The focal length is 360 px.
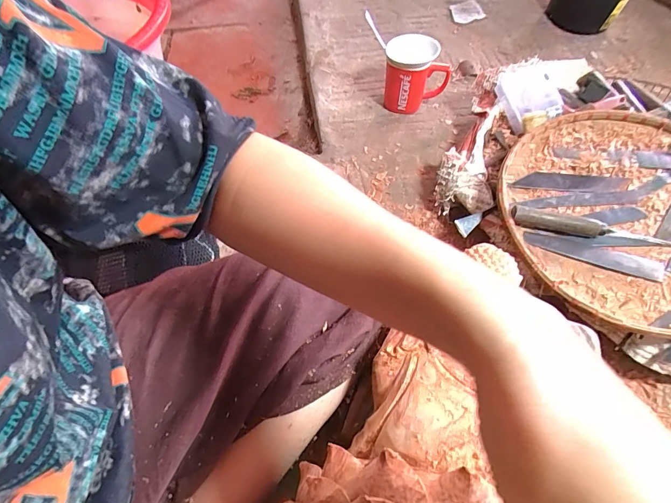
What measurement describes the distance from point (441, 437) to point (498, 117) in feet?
1.729

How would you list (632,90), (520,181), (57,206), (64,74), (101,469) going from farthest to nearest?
(632,90), (520,181), (101,469), (57,206), (64,74)

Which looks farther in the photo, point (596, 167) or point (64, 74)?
point (596, 167)

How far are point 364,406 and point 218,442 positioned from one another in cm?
12.8

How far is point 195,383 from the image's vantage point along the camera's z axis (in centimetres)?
29.9

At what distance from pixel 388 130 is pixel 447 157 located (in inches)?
6.73

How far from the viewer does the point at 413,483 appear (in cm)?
19.3

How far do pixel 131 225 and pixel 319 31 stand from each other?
861 millimetres

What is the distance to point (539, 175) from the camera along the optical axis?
464 millimetres

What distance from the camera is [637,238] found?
1.372 feet

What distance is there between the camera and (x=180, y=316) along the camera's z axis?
32.1 centimetres

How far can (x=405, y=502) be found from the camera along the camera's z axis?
186 mm

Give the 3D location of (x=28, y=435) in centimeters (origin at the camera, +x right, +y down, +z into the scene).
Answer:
(-14.5, 8.7, 17.2)

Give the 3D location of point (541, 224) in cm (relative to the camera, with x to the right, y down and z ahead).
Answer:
(23.8, -3.2, 42.1)

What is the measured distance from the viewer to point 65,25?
16.1 centimetres

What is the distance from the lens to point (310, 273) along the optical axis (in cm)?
19.2

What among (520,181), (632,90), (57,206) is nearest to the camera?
(57,206)

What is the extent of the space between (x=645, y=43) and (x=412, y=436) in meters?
1.053

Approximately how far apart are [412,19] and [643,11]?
511 mm

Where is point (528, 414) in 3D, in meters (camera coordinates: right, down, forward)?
(0.057, 0.048, 0.108)

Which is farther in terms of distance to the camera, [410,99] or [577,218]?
[410,99]

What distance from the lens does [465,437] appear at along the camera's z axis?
221 millimetres
